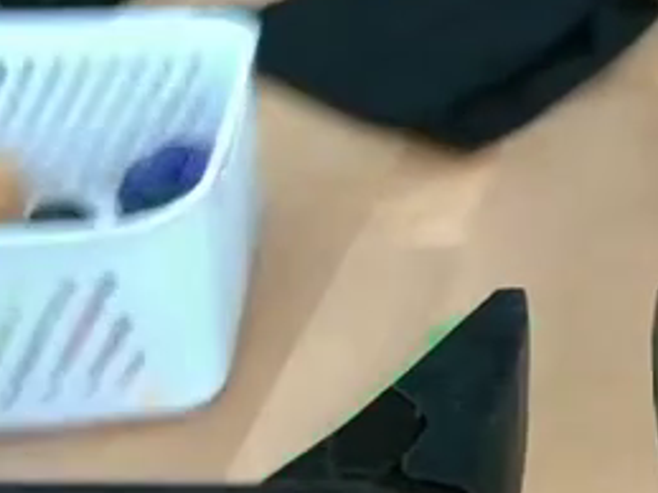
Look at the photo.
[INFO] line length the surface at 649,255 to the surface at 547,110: 13.1 cm.
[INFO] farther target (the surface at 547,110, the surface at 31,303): The surface at 547,110.
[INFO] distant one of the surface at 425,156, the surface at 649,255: The surface at 425,156.
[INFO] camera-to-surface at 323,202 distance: 38.6 cm.
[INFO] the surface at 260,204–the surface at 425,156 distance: 8.7 cm.
